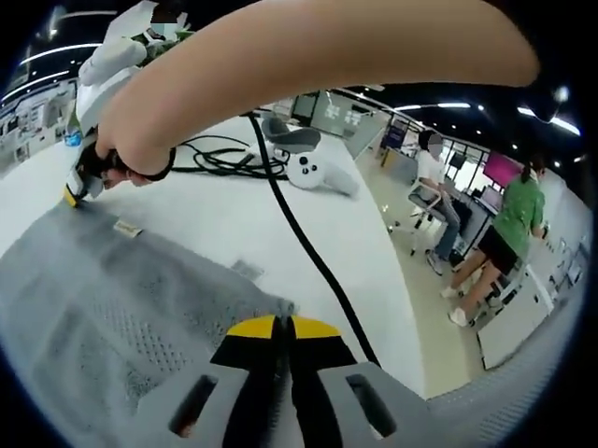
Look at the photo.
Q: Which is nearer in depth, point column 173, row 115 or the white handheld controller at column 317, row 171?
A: Point column 173, row 115
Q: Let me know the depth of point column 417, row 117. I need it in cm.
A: 446.0 centimetres
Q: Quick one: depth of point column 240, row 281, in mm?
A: 142 millimetres
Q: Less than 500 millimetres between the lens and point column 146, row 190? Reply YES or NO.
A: YES
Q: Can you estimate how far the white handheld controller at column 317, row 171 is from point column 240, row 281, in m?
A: 0.232 metres
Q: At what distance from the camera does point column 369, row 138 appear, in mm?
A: 813 millimetres
